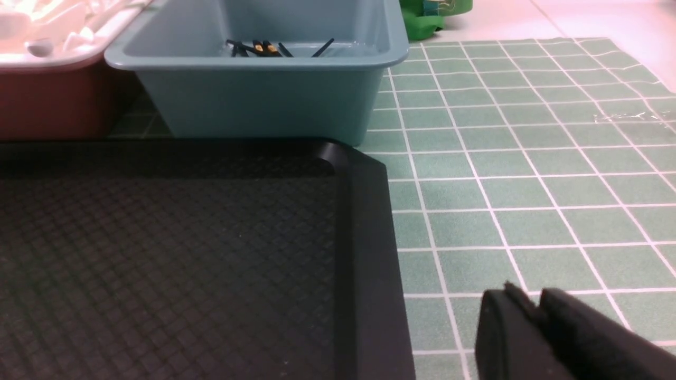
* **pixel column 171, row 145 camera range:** 39.4 centimeters
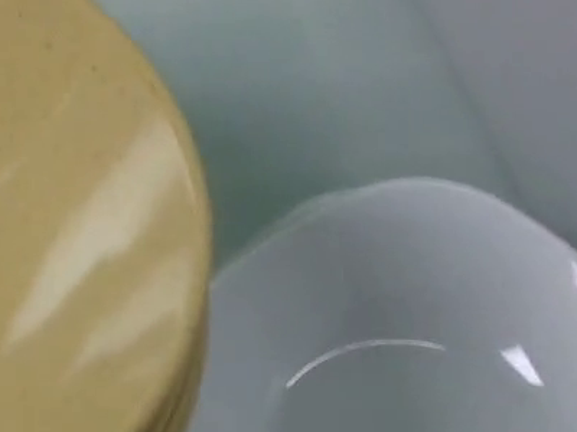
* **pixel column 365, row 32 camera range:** 48.5 centimeters
